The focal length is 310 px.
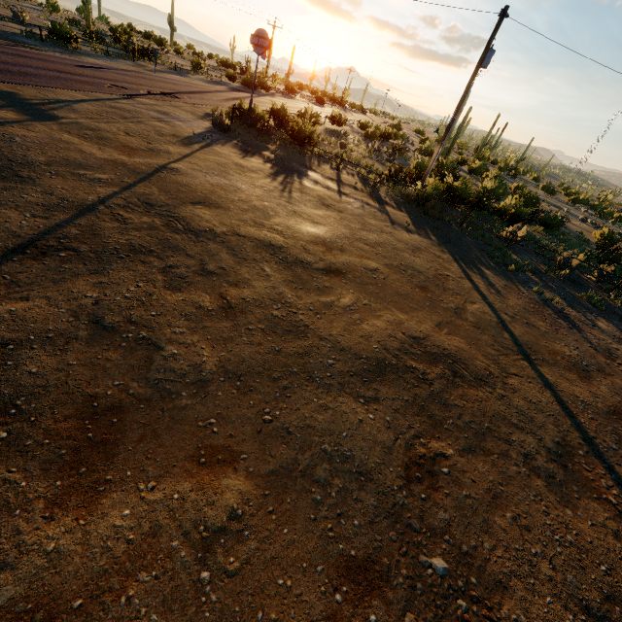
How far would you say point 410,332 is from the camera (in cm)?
679

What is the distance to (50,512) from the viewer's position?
2836 millimetres

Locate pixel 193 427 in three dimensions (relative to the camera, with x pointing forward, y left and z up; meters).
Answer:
(3.86, 1.45, -1.44)

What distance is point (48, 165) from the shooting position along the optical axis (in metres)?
7.70

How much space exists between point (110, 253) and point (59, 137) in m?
6.29

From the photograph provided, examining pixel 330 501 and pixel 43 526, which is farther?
pixel 330 501

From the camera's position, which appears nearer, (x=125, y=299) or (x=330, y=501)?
(x=330, y=501)

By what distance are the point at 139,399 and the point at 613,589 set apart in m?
6.27

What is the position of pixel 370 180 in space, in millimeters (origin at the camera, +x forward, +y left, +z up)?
(17047, -3276, 7165)

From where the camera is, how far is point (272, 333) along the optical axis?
5.55 meters

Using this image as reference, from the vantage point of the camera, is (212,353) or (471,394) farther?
(471,394)

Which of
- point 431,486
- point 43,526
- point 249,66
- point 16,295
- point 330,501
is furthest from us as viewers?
point 249,66

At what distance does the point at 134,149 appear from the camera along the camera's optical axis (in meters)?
10.4

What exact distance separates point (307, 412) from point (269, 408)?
546 millimetres

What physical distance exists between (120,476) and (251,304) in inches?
135

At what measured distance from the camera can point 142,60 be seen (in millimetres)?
29453

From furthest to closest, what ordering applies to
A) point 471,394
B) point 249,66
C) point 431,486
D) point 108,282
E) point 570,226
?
1. point 249,66
2. point 570,226
3. point 471,394
4. point 108,282
5. point 431,486

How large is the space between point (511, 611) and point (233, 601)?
2.92 meters

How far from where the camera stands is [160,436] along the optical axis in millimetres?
3654

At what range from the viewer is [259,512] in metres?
3.33

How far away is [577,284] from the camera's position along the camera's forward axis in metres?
14.6

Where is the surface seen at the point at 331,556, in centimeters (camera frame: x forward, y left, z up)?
(322, -22, -254)

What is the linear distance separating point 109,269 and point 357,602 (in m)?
5.96
